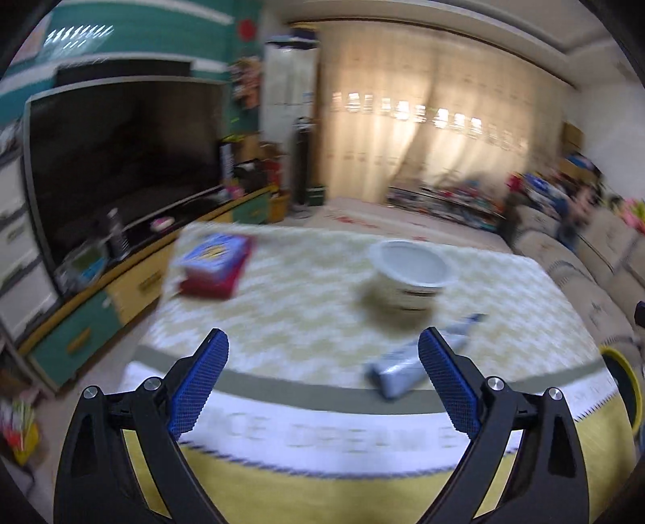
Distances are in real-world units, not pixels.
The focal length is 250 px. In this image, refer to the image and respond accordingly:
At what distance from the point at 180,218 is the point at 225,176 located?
578 mm

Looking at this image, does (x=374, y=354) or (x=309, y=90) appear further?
(x=309, y=90)

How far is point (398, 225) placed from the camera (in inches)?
76.86

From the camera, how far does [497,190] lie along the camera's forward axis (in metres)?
2.196

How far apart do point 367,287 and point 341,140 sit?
2650mm

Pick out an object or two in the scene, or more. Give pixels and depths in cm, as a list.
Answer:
- tube (407, 363): 17.4 cm
- cup (411, 274): 23.9 cm

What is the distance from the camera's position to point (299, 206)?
2.378 m

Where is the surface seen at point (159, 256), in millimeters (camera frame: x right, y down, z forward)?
(-822, -48, 1076)

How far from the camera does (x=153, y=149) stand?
109.1cm

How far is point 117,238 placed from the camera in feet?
2.798

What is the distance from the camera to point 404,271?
24.1 cm

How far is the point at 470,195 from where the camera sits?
2.241 m

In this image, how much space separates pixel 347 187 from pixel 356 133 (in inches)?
25.23

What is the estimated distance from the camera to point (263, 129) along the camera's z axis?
209.1 centimetres

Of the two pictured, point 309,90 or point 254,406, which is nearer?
point 254,406

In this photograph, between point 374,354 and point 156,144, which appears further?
point 156,144

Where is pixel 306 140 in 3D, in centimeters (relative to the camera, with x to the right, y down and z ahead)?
(-12.6, -114.4, 205.9)

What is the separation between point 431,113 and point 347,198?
1362 millimetres
